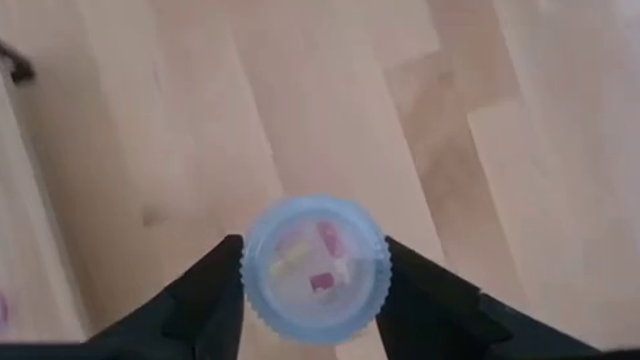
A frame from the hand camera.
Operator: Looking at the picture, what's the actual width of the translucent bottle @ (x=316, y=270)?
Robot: approximately 3.1 cm
